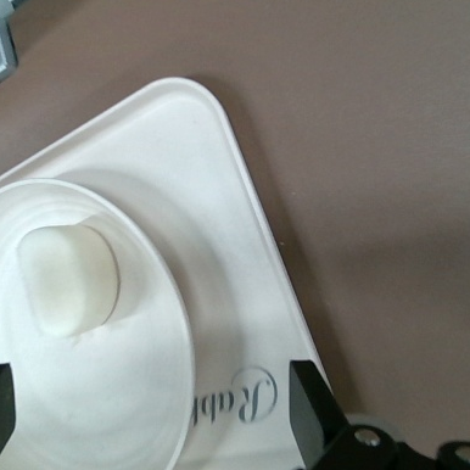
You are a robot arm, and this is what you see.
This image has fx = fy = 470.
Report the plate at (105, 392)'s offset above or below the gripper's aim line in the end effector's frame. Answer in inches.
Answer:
In the gripper frame, the vertical correction needed to align with the plate at (105, 392) is 2.9 in down.
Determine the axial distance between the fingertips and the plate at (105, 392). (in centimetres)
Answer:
Along the gripper's pointing direction, the plate at (105, 392) lies ahead of the fingertips by 11.9 cm.
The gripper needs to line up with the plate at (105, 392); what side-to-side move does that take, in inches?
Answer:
I need to move sideways to line up with the plate at (105, 392), and the move is 1.4 in to the left.
